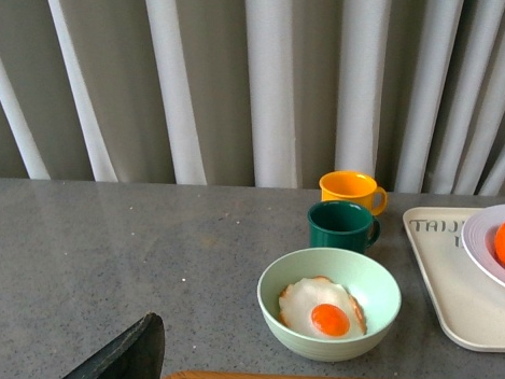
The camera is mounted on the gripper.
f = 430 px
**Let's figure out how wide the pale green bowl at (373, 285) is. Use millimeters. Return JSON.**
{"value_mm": 125}

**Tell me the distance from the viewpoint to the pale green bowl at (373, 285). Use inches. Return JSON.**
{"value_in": 17.0}

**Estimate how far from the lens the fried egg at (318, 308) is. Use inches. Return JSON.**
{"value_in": 16.3}

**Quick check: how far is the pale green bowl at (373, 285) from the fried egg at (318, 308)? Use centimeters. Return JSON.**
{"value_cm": 6.1}

